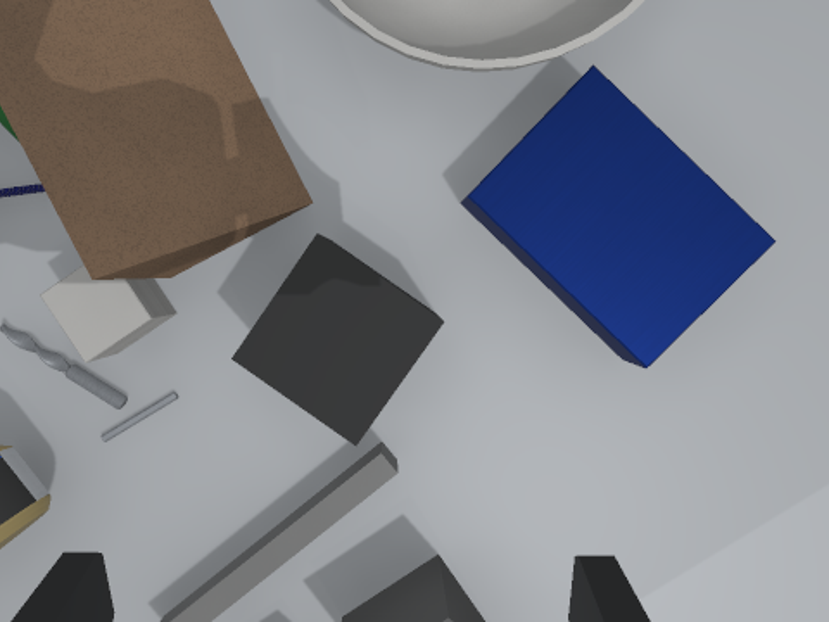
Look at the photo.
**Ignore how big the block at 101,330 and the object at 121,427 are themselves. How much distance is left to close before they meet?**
28 millimeters

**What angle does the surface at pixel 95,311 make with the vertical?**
90°

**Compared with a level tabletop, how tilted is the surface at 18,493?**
86°

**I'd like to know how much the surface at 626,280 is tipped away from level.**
0°

